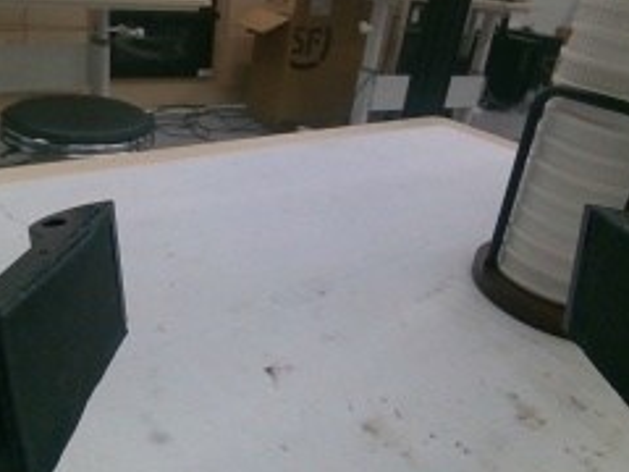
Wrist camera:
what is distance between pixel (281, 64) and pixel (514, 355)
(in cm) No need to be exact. Close to 239 cm.
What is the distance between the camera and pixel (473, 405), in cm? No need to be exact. It's roughly 26 cm from the lens.
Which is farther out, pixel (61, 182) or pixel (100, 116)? Pixel (100, 116), it's more distant.
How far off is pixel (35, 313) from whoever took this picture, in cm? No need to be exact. 7 cm or so.
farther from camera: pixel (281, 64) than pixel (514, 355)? Yes
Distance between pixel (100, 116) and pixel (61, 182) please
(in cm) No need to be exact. Around 88 cm, point to point.
